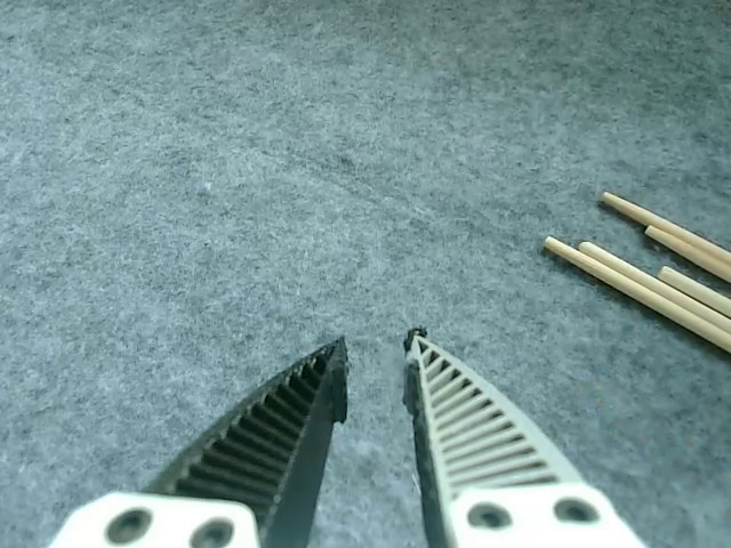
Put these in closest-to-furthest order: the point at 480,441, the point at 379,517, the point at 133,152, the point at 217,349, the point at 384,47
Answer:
the point at 480,441
the point at 379,517
the point at 217,349
the point at 133,152
the point at 384,47

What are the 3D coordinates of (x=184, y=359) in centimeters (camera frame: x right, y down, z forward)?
(-6.4, 3.0, 18.3)

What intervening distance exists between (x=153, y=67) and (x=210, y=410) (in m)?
0.177

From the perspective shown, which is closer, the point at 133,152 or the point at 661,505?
the point at 661,505

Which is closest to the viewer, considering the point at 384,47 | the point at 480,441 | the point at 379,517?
the point at 480,441

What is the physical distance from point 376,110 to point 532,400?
0.474ft

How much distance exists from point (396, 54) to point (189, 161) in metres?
0.115

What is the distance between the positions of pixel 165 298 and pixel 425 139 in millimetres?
128

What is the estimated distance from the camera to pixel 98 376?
18.0 cm

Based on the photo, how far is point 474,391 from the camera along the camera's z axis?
0.101 metres

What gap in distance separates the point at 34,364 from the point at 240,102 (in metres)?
0.141

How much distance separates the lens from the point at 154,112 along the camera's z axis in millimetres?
241

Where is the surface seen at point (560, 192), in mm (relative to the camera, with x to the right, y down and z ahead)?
(81, -34, 215)

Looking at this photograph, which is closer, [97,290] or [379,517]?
[379,517]

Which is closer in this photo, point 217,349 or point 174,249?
point 217,349

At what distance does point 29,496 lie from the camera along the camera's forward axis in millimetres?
162

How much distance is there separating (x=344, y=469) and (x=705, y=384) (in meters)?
0.125

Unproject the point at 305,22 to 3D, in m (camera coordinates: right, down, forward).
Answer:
(-0.031, -0.132, 0.271)

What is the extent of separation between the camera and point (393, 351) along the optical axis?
7.18 inches

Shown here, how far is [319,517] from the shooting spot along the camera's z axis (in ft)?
0.516

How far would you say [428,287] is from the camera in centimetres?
19.4

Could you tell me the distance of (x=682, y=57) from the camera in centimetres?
25.3

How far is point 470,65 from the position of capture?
25.3 centimetres
